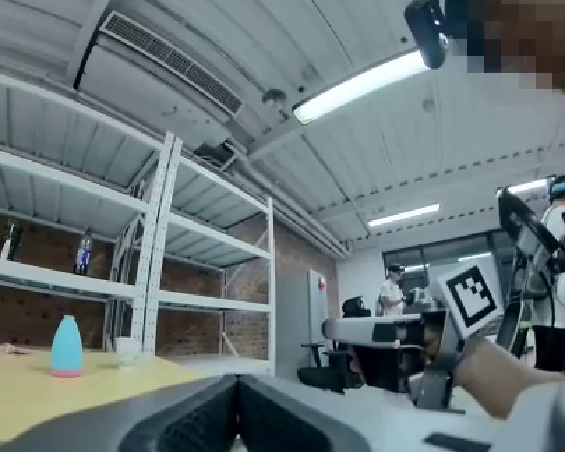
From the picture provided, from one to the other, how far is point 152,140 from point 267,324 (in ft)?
7.211

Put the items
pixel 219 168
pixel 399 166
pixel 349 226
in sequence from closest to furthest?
pixel 219 168
pixel 399 166
pixel 349 226

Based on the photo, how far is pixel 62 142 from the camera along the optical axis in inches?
32.84

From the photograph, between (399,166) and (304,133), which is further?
(399,166)

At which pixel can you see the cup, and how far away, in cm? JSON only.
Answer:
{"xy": [127, 350], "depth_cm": 41.1}

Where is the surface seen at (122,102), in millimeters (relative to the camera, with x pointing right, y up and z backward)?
(-1222, 1086, -1347)

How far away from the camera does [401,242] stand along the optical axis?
469.5 centimetres

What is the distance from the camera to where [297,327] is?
6.998 feet

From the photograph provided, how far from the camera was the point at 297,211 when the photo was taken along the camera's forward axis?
3048mm

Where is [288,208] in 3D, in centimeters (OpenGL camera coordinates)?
(8.1, 25.1, -308.6)

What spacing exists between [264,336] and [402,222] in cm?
373.3

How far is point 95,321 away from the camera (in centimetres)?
90.9

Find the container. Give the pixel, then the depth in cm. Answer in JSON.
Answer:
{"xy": [66, 348], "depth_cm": 25.7}

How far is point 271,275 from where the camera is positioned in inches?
62.32

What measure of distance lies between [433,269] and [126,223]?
535.3 centimetres

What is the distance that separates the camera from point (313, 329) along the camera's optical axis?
2101 millimetres

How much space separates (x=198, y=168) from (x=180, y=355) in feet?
4.669

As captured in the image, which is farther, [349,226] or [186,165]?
[349,226]

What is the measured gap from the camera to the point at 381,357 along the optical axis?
8.35 inches
